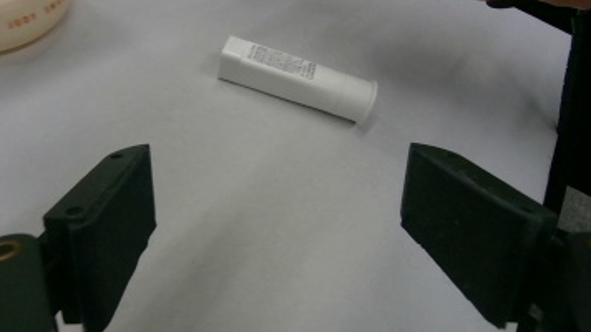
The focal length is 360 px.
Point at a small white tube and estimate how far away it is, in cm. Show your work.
Location: (256, 67)
Opposite edges: (221, 55), (372, 104)
Apparent size = √((372 − 221)² + (104 − 55)²) = 159 px
Physical size ≈ 9.1 cm
Distance from the camera = focal length × physical size / apparent size = 360 × 9.1 / 159 = 20.6 cm
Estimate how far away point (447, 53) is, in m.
0.299
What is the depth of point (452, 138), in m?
0.235
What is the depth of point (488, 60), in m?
0.309
